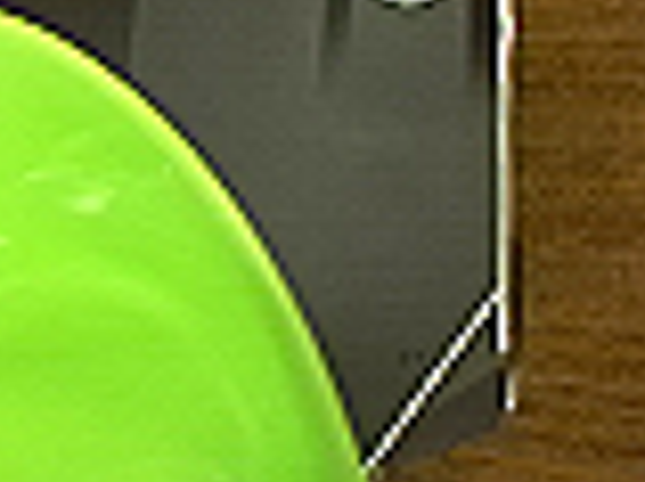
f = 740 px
Determine the distance from the surface at [232, 330] to the surface at [346, 183]. In cm, please. Digits only.
30.2

dist the surface at [216, 208] to the surface at [314, 28] (cm)? Digits only.
35.3

How much deeper does the surface at [20, 232] sit in the image than the surface at [232, 330] (cm)? Digits only.
2.6

Is the surface at [640, 224] more distant from the camera than 20 cm? Yes or no?
yes

Compute the depth of the surface at [216, 208] in camera coordinates. In cm, please. Digits only.
11.9

Range to the surface at [281, 437] (cm)? Digits only.
12.8

